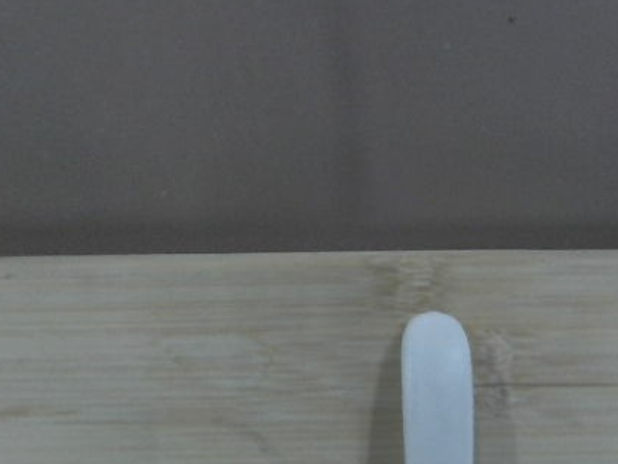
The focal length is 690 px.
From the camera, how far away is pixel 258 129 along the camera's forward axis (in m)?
0.20

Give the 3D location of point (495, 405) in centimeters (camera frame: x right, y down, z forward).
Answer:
(4.9, 4.5, 17.8)

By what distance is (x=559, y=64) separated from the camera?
19.0 centimetres

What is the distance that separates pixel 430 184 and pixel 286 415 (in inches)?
2.91

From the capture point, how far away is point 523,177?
0.19 m

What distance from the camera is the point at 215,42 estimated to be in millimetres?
197

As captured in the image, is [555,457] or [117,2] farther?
[117,2]

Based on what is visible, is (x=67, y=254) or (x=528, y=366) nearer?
(x=528, y=366)

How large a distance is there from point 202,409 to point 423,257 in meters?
0.07

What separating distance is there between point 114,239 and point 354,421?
84 millimetres

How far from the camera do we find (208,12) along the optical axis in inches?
7.76

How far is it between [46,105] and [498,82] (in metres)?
0.13

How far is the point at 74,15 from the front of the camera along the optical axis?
7.88 inches

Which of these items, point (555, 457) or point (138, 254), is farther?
point (138, 254)

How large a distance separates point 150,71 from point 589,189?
0.13 m

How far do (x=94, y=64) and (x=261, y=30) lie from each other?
48 millimetres

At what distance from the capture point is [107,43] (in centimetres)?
19.9

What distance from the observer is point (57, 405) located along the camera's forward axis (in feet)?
0.61

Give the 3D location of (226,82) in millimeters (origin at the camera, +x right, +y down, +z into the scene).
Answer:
(-23, -42, 197)

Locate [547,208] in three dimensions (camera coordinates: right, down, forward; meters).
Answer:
(0.067, -0.007, 0.190)

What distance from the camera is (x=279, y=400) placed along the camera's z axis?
183 mm
